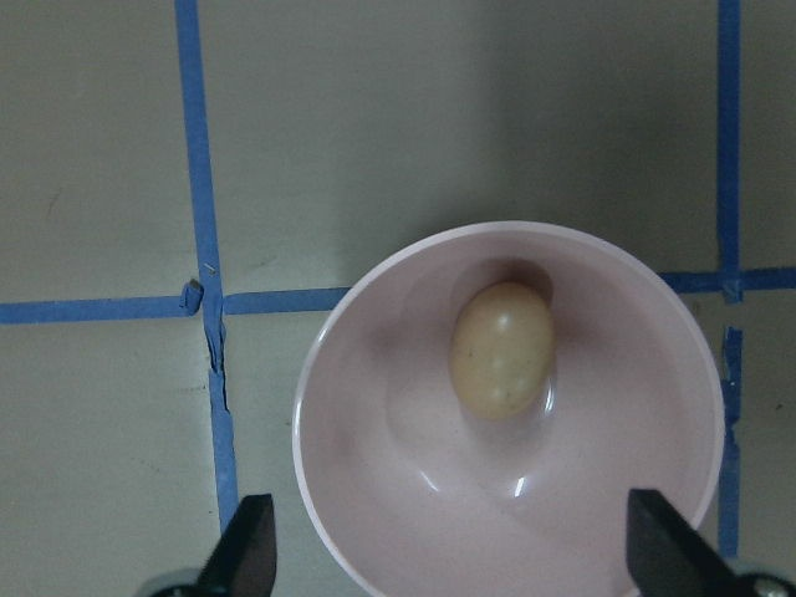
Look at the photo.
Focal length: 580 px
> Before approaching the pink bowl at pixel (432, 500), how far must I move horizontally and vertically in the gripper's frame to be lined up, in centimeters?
right: 0.1; down: 4.0
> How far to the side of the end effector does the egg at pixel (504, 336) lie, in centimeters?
right: 2.8
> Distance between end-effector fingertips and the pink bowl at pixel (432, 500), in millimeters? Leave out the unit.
96
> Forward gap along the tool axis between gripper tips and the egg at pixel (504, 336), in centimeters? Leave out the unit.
7.0
